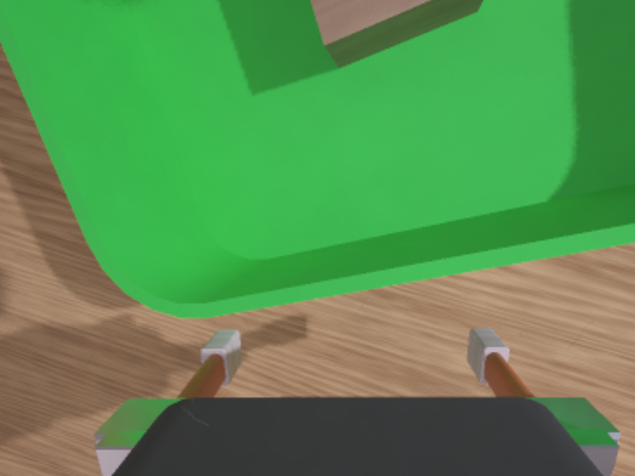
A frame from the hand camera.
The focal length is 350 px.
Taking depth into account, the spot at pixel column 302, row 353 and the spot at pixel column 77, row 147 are 6.4 inches apart.
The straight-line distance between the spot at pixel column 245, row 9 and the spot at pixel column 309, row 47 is 1.5 inches.
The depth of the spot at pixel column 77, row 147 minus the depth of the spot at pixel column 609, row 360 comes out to -1.2 inches.
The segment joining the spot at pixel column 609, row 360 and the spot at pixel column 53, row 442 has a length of 16.6 inches.
